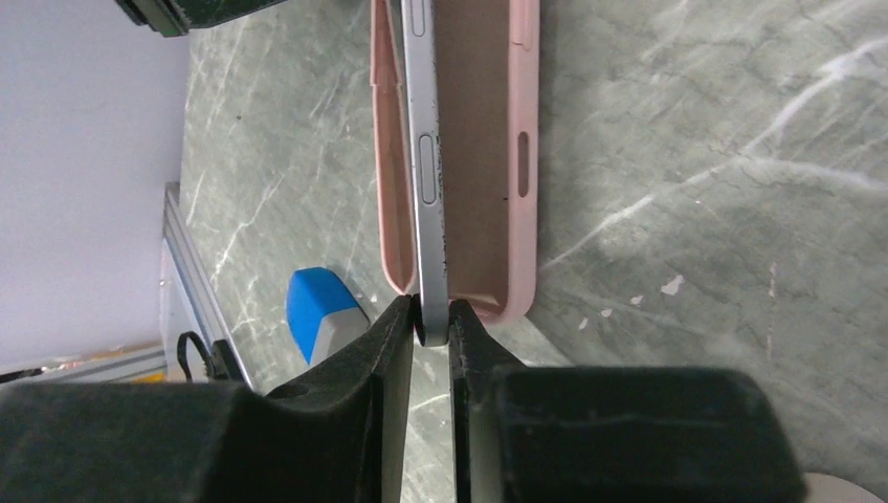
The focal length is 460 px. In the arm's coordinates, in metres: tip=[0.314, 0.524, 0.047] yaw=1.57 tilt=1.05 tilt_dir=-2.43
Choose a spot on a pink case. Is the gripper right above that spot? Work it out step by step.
Pink case: pixel (488, 75)
Going straight down, the gripper lands at: (491, 293)
Gap right in the picture ≈ 0.008 m
Gap up in the picture ≈ 0.073 m
Picture right, in the arm's axes = (cos(yaw), sin(yaw)) = (cos(1.57), sin(1.57)) = (0.001, 1.000)
Picture up, in the arm's axes = (-sin(yaw), cos(yaw)) = (-1.000, 0.001)
Move = gap right · picture right + gap up · picture up = 0.008 · (0.001, 1.000) + 0.073 · (-1.000, 0.001) = (-0.073, 0.008) m
Goal = tip + move = (0.314, 0.524) + (-0.073, 0.008) = (0.241, 0.532) m
Length of the move = √((-0.073)² + 0.008²) = 0.073 m
Lined up (within 0.02 m)? 0.073 ≥ 0.02, so no
